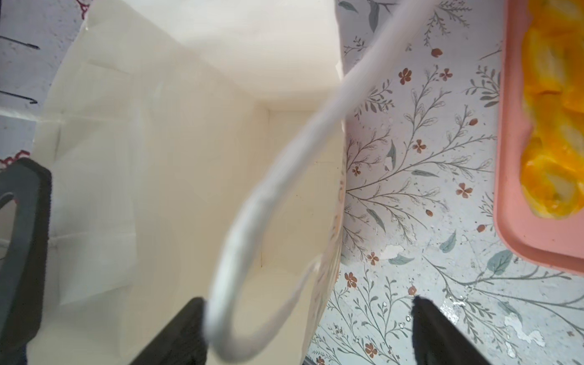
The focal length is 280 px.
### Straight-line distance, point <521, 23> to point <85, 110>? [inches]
~13.7 inches

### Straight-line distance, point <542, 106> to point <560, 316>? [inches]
~6.4 inches

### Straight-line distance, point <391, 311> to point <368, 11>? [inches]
~13.8 inches

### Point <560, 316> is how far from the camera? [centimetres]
Roughly 22.5 centimetres from the viewpoint.

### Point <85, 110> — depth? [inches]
Looks like 7.0 inches.

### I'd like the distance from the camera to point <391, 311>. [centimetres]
Approximately 33.6 centimetres.

